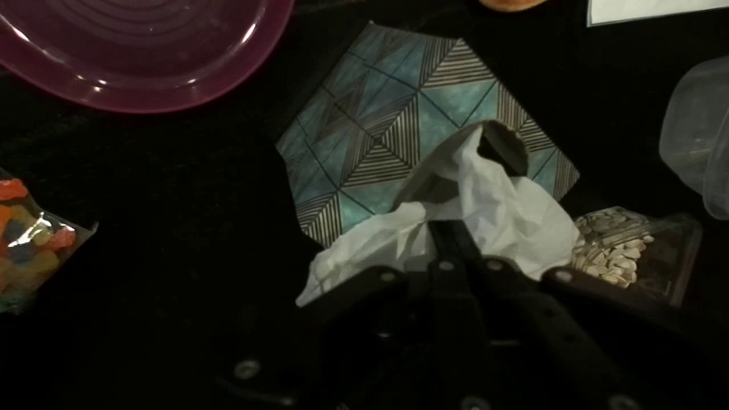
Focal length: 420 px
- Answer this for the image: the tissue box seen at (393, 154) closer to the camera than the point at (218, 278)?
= Yes
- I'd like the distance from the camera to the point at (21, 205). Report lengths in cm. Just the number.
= 25.4
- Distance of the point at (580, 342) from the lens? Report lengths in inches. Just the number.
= 3.4
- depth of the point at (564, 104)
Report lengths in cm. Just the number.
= 35.8
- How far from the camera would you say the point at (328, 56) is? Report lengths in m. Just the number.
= 0.281
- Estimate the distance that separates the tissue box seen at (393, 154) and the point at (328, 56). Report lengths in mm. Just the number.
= 130
